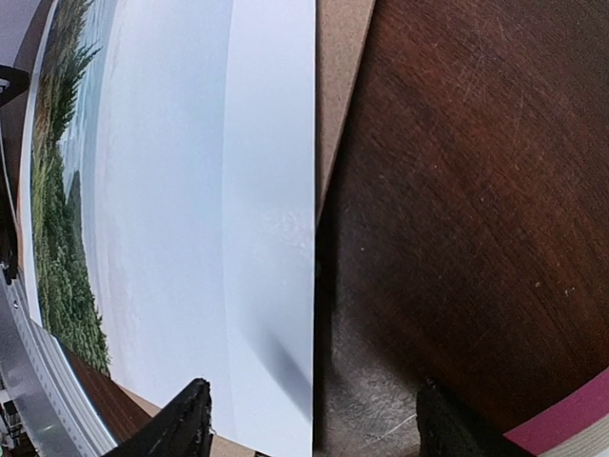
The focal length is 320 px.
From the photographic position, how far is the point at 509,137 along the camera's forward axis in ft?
0.26

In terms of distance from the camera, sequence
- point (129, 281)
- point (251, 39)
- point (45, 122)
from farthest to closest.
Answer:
point (45, 122) → point (129, 281) → point (251, 39)

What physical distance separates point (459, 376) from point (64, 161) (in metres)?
0.25

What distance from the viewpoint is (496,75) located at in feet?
0.25

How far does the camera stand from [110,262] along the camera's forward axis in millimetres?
150

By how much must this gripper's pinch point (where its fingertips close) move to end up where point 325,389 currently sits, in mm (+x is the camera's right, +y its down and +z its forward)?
(4, 5, 15)

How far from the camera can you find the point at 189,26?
0.12 metres

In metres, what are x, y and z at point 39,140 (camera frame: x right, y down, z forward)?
(-0.218, -0.070, 0.191)

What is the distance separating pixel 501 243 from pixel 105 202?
178mm

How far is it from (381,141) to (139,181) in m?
0.11

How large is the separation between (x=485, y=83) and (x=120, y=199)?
0.530 feet

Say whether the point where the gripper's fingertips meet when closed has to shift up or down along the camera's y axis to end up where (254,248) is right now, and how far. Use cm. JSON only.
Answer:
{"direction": "up", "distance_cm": 4.7}

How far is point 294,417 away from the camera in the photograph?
11.0 cm

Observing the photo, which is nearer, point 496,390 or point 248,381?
point 496,390

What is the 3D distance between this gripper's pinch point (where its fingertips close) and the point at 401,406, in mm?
31

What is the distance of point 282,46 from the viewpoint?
0.330 feet

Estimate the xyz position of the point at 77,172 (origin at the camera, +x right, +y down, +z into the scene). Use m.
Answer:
(-0.143, -0.033, 0.162)

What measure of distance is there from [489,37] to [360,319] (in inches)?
3.89

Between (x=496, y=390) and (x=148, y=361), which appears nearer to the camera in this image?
(x=496, y=390)

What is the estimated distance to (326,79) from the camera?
95mm

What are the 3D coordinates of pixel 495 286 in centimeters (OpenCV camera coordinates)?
(5.4, 1.7, 8.3)

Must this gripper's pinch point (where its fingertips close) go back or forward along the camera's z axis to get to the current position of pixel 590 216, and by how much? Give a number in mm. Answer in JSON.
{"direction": "back", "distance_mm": 23}

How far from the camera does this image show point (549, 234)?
0.246ft

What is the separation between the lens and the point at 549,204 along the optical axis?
0.07 meters

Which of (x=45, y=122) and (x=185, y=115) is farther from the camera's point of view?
(x=45, y=122)

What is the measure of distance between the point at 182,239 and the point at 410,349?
3.77 inches

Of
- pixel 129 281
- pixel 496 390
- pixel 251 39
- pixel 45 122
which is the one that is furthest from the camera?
pixel 45 122
